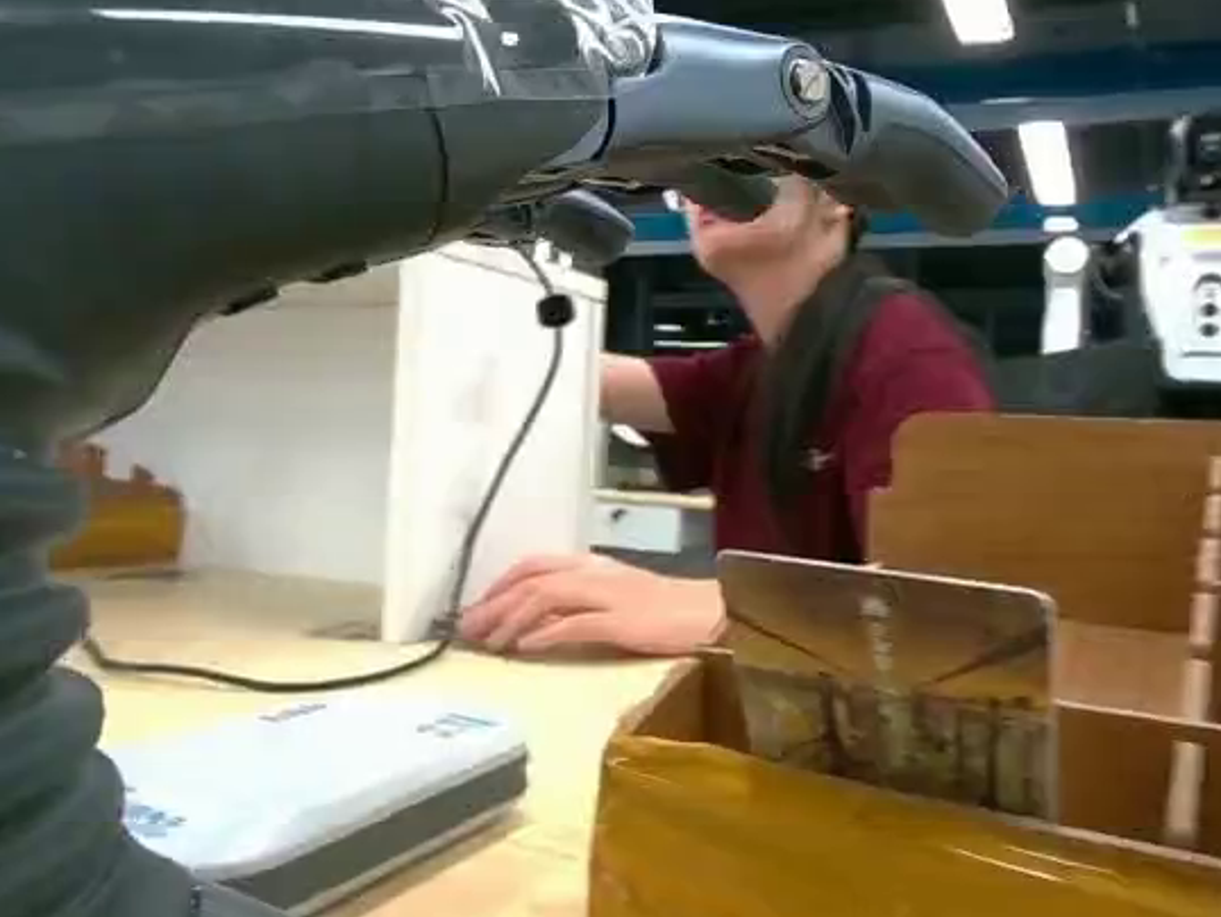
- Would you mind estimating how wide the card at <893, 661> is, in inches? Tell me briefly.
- For the card at <893, 661>, the width is 2.1 inches.
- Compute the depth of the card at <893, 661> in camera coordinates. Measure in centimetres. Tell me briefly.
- The card at <893, 661> has a depth from the camera of 16.1 centimetres.
